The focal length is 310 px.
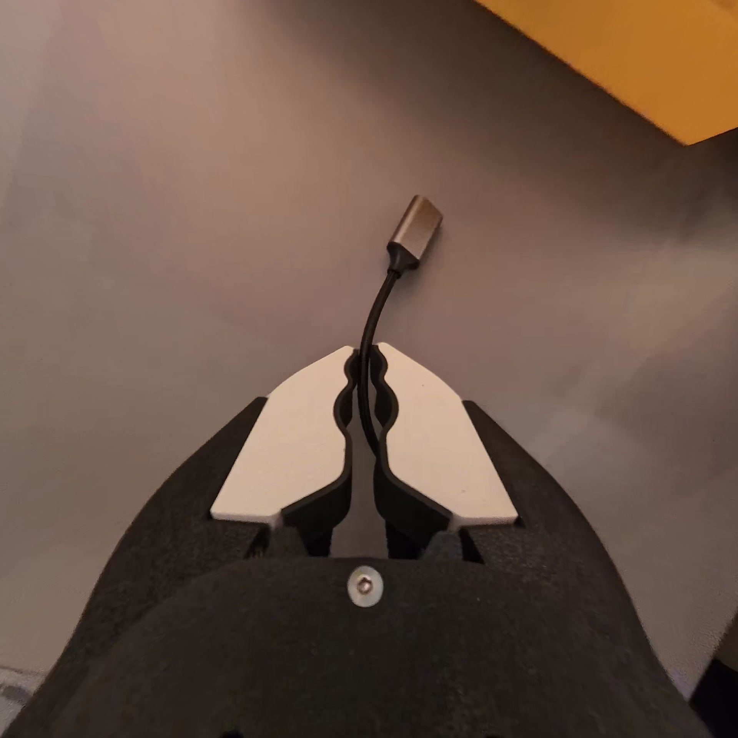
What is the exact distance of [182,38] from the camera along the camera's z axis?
0.135 m

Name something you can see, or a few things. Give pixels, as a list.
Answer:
- usb cable (371, 331)

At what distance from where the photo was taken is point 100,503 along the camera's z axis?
160 mm

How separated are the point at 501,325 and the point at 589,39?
13.3cm

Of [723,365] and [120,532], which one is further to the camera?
[723,365]

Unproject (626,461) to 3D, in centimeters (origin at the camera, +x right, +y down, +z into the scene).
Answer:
(16.8, 6.0, 20.2)

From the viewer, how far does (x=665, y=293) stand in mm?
187

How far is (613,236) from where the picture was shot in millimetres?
177

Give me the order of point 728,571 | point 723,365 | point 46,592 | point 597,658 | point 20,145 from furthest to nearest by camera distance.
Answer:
point 728,571 > point 723,365 > point 46,592 > point 20,145 > point 597,658

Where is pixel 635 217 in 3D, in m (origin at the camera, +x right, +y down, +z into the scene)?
(0.152, -0.087, 0.177)

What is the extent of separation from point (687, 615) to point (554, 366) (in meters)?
0.228

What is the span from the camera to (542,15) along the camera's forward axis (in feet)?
0.458

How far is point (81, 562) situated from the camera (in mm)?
163

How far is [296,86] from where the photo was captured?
0.144 meters

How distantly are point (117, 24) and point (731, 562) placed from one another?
1.578 feet

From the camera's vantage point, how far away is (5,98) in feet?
0.424

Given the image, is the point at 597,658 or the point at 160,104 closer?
the point at 597,658

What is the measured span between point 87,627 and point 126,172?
0.171m
